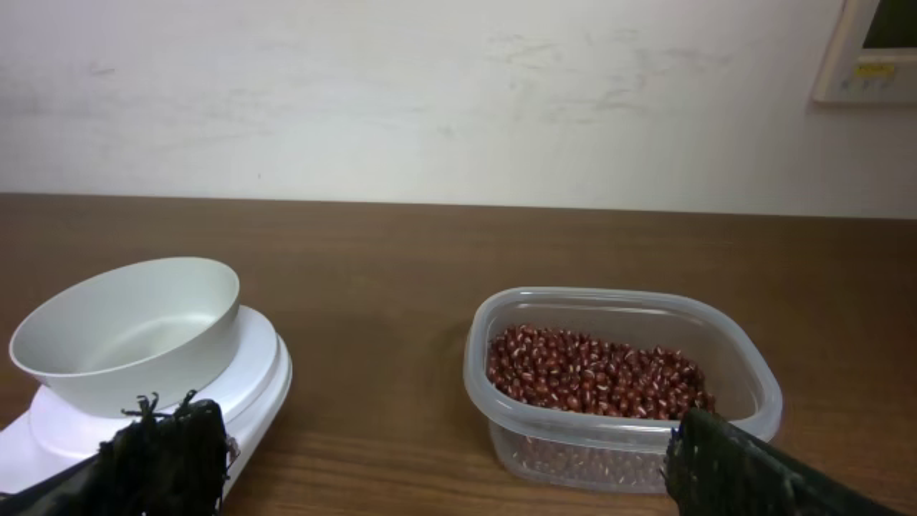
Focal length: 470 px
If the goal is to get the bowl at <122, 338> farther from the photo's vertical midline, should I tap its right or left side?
right
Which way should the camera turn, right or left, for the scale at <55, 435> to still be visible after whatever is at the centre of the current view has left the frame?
left
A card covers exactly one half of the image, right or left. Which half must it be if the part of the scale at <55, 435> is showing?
right
